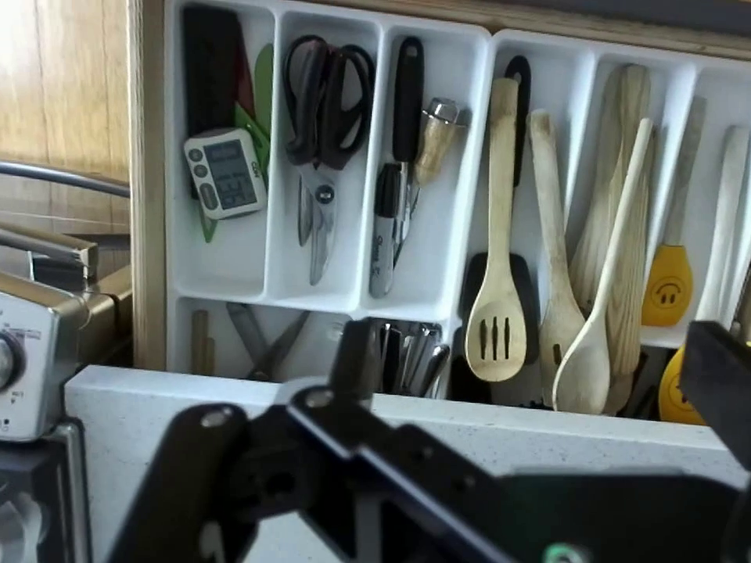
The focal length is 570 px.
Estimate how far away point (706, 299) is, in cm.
58.1
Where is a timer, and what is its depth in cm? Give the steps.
Pixel: (224, 173)
Endpoints: (213, 130), (237, 215)
Size in the image = √((237 - 213)² + (215 - 130)²) = 88 px
Physical size ≈ 8.3 cm
Depth = focal length · physical size / size in the image = 570 · 8.3 / 88 = 53.8 cm
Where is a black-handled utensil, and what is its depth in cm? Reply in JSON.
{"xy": [408, 102], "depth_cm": 52.7}
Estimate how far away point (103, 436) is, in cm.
49.0
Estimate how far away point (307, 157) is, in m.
0.531
